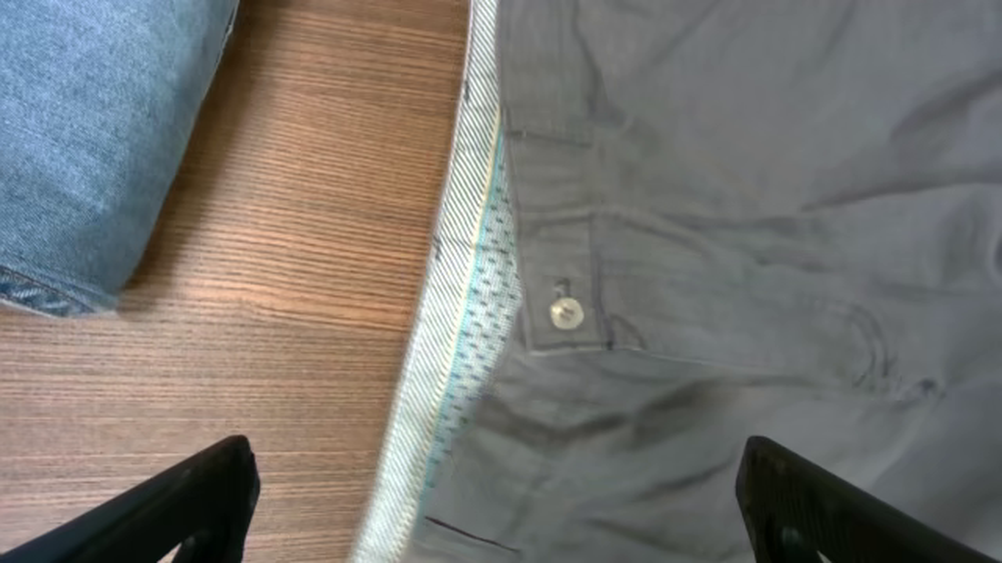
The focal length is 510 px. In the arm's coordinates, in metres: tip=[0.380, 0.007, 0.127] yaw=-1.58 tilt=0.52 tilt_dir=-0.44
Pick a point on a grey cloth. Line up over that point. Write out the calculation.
Grey cloth: pixel (756, 139)
Where the gripper would land: (428, 360)
Error right in the image ≈ 0.174 m
Error up in the image ≈ 0.115 m
Image right, in the arm's axes = (cos(yaw), sin(yaw)) = (cos(-1.58), sin(-1.58)) = (-0.009, -1.000)
Image up, in the arm's axes = (-sin(yaw), cos(yaw)) = (1.000, -0.009)
Move = error right * image right + error up * image up = 0.174 * (-0.009, -1.000) + 0.115 * (1.000, -0.009) = (0.113, -0.175) m
Goal = tip + move = (0.380, 0.007) + (0.113, -0.175) = (0.493, -0.168) m
Distance to move = sqrt(0.113^2 + (-0.175)^2) = 0.208 m
Lined up before moving (within 0.02 m)? 0.208 >= 0.02, so no
